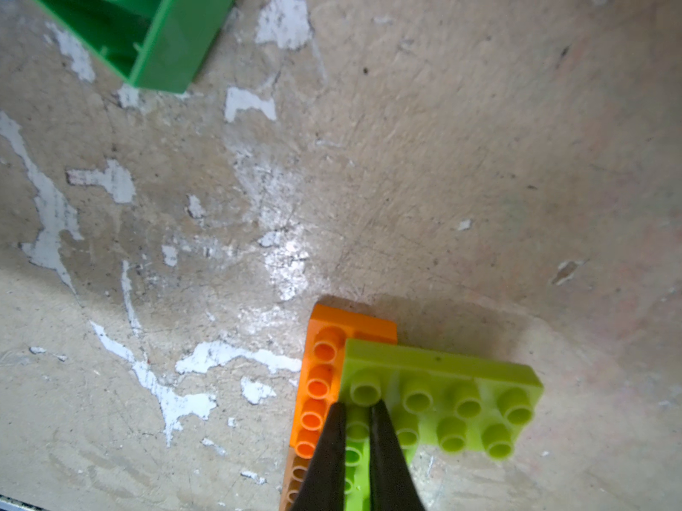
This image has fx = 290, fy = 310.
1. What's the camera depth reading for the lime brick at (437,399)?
94 mm
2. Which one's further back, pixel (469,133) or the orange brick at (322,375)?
the orange brick at (322,375)
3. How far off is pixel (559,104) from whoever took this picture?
76 mm
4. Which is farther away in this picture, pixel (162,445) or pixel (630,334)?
pixel (162,445)
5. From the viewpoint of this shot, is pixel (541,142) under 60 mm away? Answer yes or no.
no
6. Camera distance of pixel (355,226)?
96 mm
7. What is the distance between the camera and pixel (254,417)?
136 mm
